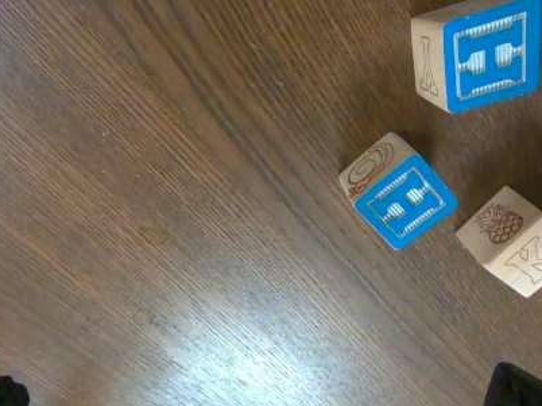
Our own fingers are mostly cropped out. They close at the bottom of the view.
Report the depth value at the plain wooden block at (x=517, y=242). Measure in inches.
6.9 inches.
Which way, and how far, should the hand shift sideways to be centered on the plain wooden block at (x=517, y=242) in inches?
4.3 inches to the right.
